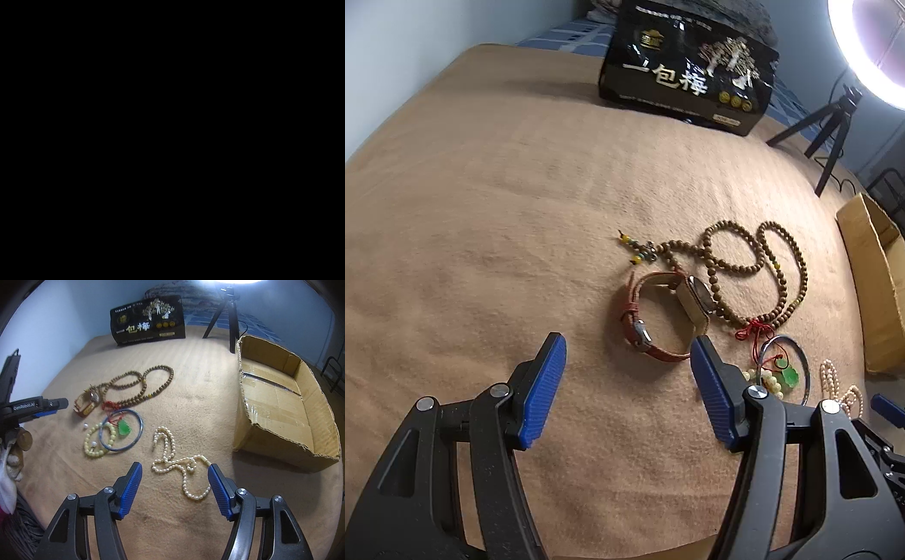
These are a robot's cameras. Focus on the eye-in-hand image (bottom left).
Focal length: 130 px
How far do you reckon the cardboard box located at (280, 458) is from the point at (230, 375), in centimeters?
18.0 centimeters
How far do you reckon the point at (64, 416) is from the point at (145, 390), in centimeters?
20.6 centimeters
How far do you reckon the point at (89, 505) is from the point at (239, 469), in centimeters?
15.6 centimeters
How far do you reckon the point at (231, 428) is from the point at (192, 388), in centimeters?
9.4 centimeters
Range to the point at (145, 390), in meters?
0.225 meters
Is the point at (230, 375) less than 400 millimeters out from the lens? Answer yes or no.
yes
